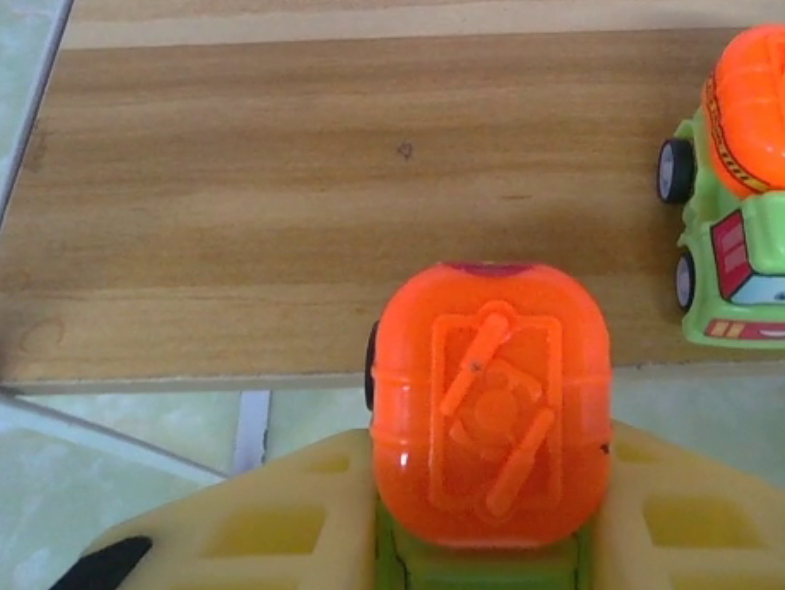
Width-wise, the orange-topped block at column 491, row 414 comes in at 0.023 m.
By my estimate, the truck at column 777, row 170 is 0.103 m from the camera.
The orange-topped block at column 491, row 414 appears at a camera distance of 0.063 m.
